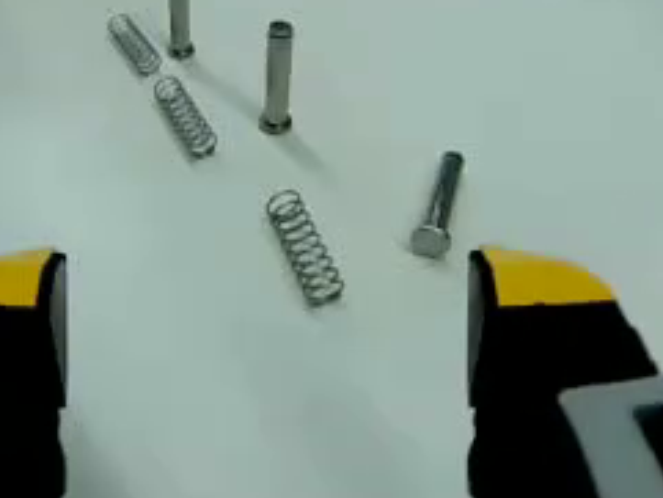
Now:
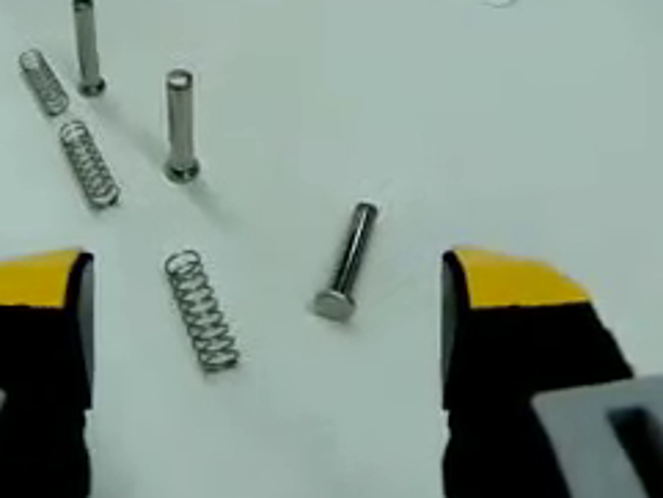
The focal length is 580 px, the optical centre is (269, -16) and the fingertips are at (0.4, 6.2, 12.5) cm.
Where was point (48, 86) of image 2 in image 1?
[139, 48]
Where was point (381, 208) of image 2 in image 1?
[465, 157]
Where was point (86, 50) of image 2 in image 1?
[178, 14]
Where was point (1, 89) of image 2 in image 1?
[89, 52]
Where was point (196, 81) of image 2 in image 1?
[295, 34]
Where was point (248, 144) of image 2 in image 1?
[337, 101]
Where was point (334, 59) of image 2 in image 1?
[411, 29]
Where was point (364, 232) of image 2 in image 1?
[452, 178]
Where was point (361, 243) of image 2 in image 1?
[450, 188]
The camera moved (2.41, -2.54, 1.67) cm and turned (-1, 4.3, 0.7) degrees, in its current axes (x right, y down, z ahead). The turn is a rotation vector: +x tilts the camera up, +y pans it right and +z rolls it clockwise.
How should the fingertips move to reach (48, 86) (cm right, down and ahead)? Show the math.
Same point in image 1: (139, 48)
Lens distortion: too large to triangulate
Estimated depth ≈ 30.5 cm
Right of the camera ≈ -12.4 cm
Down from the camera ≈ 5.7 cm
Offset = (right, down, depth) − fingertips = (-12.4, 5.7, 30.5) − (0.4, 6.2, 12.5) = (-12.8, -0.5, 18.0) cm
Between the fingers? no
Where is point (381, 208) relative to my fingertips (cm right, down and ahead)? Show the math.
Same point in image 1: (465, 157)
Lens distortion: large, but it has little effect on this depth
Corrected for the turn = (465, 157) rotated by (1, -4.3, -0.7) degrees = (419, 140)
Disparity in y = 140 − 208 = -68 px
Pixels from centre = 140 − (-16) = 156 px
Depth = (focal length × move down − pixels from centre × move ahead) / disparity = (580 × (-2.54) − 156 × 1.67) / (-68) = (-1473.2 − 260.52) / (-68) = -1733.72 / (-68) = 25.5 cm
Right of the camera ≈ 5.2 cm
Down from the camera ≈ 10.5 cm
Offset = (right, down, depth) − fingertips = (5.2, 10.5, 25.5) − (0.4, 6.2, 12.5) = (4.8, 4.3, 13.0) cm
Between the fingers? no
